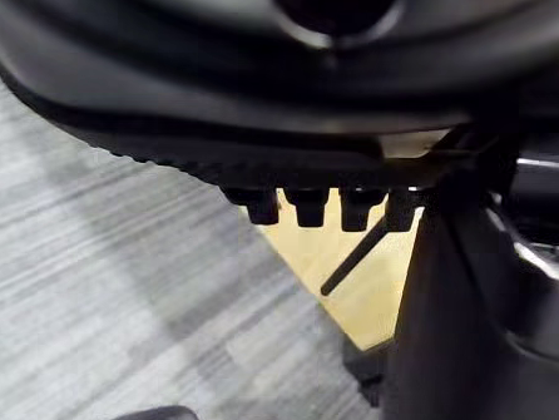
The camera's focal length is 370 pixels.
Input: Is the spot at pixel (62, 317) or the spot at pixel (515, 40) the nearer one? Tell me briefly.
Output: The spot at pixel (515, 40) is nearer the lens.
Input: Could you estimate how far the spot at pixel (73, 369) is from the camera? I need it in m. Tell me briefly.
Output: 0.525m, roughly.
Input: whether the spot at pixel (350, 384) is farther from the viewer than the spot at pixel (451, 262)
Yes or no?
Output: yes
